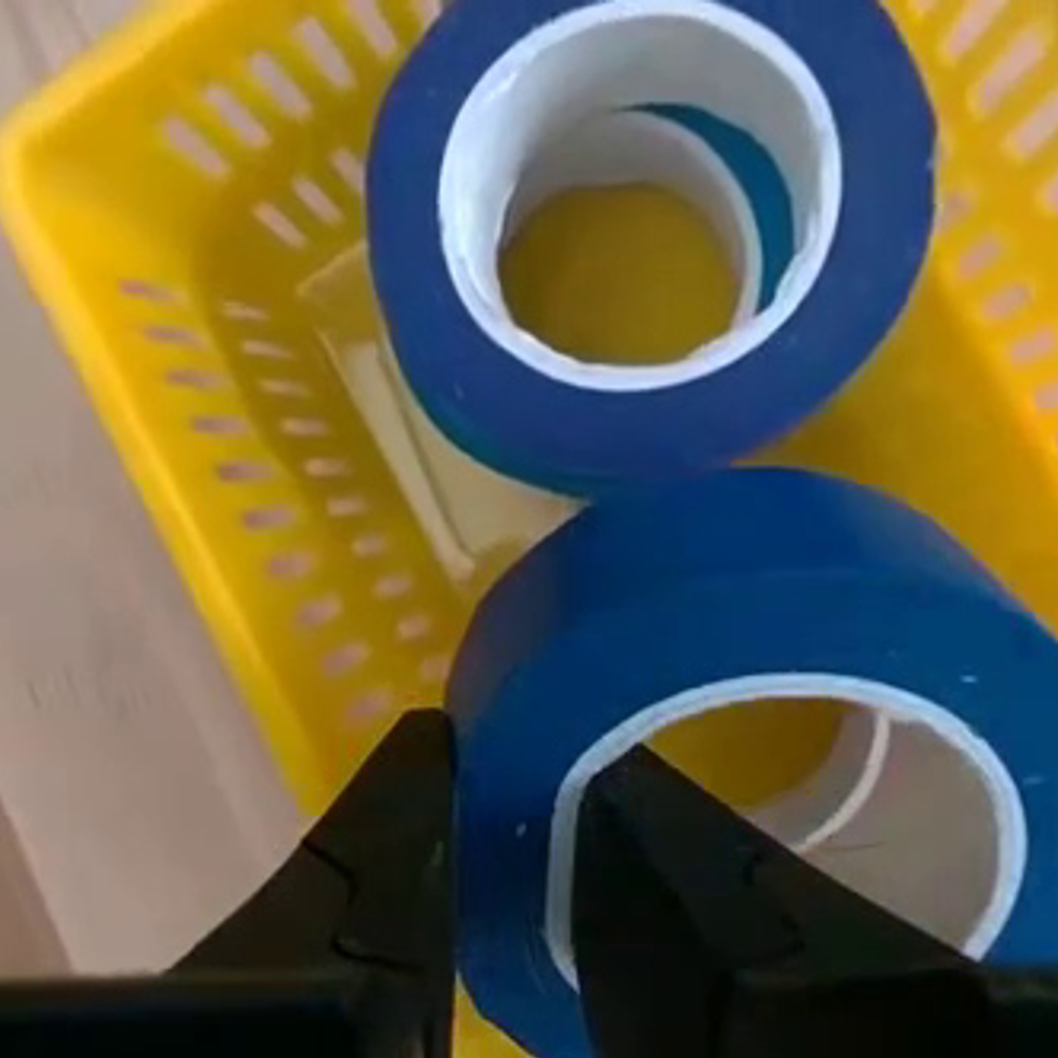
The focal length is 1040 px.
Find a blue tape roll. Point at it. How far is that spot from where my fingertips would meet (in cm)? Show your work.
Where the fingertips would meet: at (514, 752), depth ≈ 10.9 cm
Blue tape roll: at (658, 425), depth ≈ 11.2 cm
Forward = object depth - fingertip depth = 11.2 - 10.9 = 0.3 cm
Right of the fingertips ≈ 1.6 cm
Down from the fingertips ≈ -3.5 cm
Total distance = sqrt(forward^2 + right^2 + down^2) = sqrt(0.3^2 + 1.6^2 + (-3.5)^2) = 3.9 cm
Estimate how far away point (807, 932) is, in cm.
6.2
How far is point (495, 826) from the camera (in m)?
0.09
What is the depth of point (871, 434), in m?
0.15
